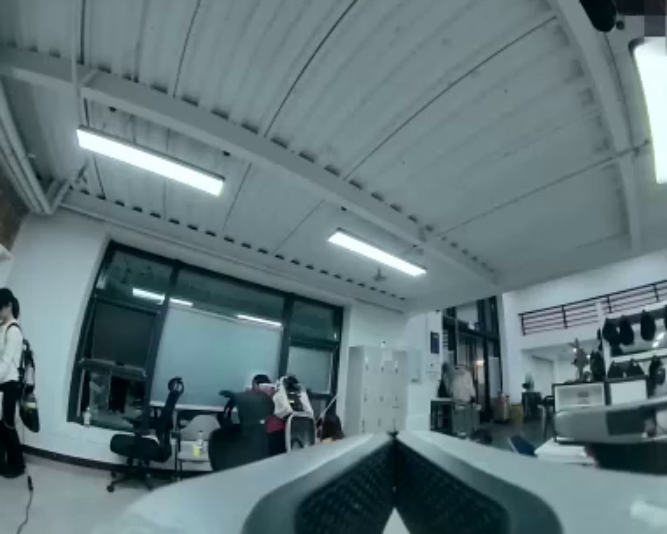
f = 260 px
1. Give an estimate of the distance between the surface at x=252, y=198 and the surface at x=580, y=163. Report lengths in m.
Roughly 2.91 m.
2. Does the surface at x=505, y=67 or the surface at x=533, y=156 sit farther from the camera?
The surface at x=533, y=156.
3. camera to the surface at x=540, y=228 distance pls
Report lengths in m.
Roughly 2.27 m.
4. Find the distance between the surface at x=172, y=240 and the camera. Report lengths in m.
Roughly 3.08 m.
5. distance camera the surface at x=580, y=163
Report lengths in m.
Roughly 1.47 m.
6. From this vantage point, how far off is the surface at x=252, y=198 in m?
Roughly 2.62 m.
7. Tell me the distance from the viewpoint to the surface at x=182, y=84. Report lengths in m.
Roughly 1.55 m.
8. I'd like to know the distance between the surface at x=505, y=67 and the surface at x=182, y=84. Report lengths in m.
Roughly 1.98 m.
